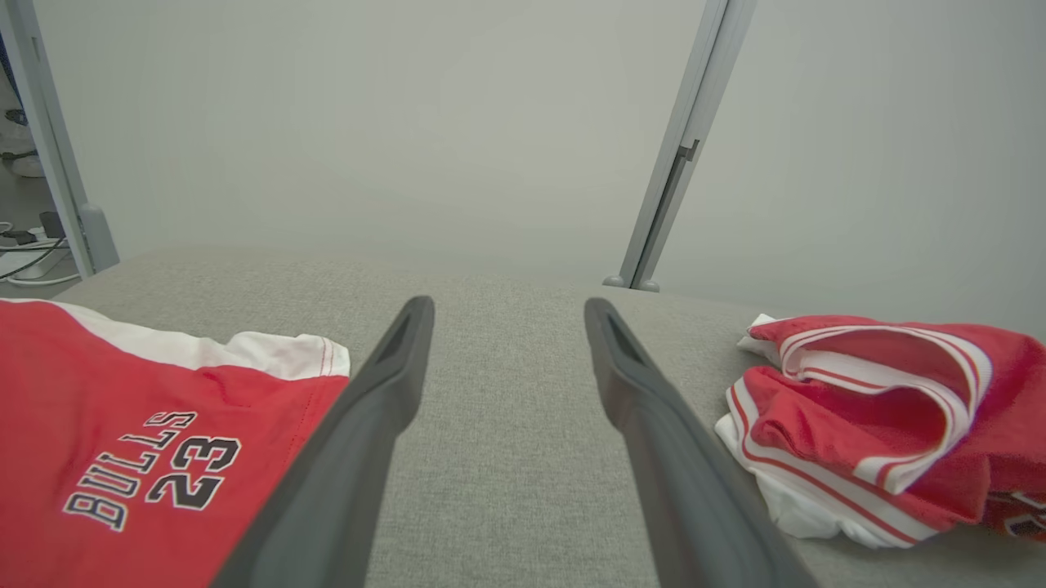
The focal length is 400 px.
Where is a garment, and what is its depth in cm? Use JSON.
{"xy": [882, 416], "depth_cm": 21.5}
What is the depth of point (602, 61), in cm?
59.4
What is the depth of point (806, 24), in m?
0.57
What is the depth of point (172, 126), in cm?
63.2
